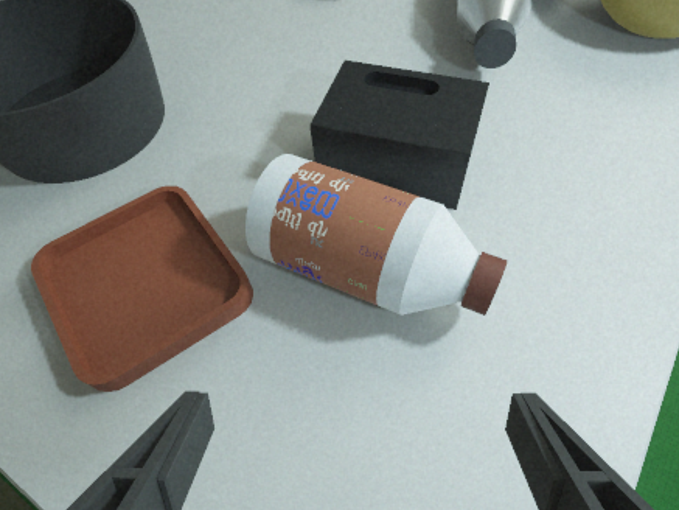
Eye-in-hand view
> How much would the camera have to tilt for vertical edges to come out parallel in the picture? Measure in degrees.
55°
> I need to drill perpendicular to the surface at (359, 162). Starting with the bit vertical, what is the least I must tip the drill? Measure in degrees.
90°
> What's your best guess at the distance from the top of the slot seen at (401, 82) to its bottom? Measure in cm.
0.7 cm
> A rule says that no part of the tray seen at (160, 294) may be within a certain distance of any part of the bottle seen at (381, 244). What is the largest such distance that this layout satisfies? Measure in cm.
1.1 cm
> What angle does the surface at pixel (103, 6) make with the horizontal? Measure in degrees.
84°
